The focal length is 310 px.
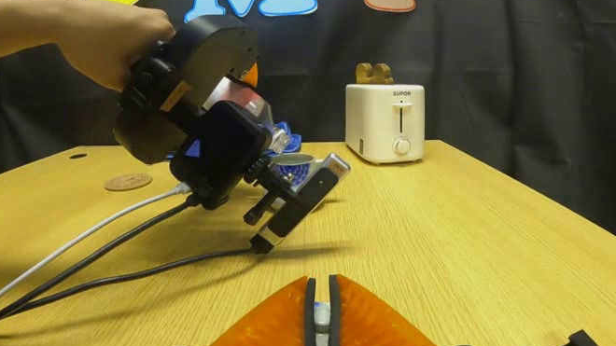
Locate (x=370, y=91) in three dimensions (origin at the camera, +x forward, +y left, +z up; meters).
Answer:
(0.518, -0.113, 0.167)

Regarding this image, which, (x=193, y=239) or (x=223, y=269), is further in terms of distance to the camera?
(x=193, y=239)

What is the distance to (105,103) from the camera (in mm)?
746

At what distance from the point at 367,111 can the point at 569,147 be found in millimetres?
516

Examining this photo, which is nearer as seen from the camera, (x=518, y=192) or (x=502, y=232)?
(x=502, y=232)

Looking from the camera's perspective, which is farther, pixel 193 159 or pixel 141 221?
pixel 141 221

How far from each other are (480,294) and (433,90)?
69.2 centimetres

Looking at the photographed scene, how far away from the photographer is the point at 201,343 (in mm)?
162

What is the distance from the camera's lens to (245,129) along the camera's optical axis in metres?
0.20

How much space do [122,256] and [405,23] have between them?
2.721 ft

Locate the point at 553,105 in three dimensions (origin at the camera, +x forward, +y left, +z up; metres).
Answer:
(0.518, -0.589, 0.168)

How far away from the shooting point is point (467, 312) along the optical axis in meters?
0.18

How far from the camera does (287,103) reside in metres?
0.74

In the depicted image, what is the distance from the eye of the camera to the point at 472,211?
33.9 cm

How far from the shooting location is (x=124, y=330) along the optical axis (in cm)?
15.9

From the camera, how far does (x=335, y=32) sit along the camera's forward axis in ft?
2.22

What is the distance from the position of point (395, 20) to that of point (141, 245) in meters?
0.79

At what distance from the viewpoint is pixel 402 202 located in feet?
1.26

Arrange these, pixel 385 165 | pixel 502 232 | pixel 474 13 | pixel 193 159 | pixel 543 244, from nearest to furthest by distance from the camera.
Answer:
pixel 193 159 < pixel 543 244 < pixel 502 232 < pixel 385 165 < pixel 474 13

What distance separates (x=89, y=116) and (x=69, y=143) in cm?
13.0

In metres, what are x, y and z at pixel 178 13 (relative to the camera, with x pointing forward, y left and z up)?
(0.631, 0.351, 0.470)

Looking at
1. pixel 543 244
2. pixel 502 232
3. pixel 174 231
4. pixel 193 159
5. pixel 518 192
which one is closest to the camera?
pixel 193 159

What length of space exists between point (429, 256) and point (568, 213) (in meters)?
0.24
